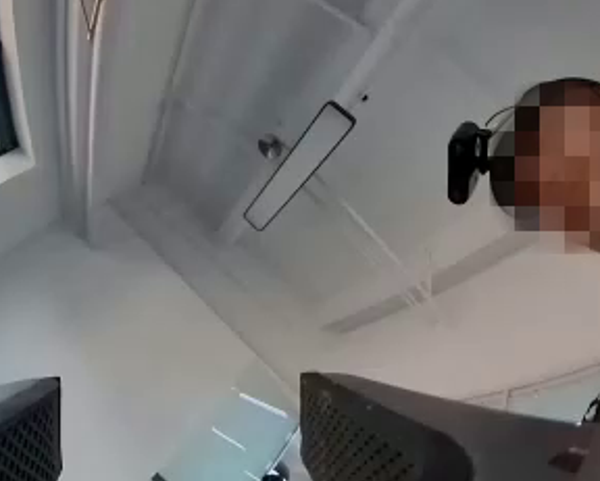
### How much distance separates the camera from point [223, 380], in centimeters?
256.7

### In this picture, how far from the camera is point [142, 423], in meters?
2.035

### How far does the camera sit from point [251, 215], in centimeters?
235.8

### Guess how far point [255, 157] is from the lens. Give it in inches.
104.3

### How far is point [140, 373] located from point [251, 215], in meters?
1.564

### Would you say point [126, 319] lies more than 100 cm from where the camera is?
yes

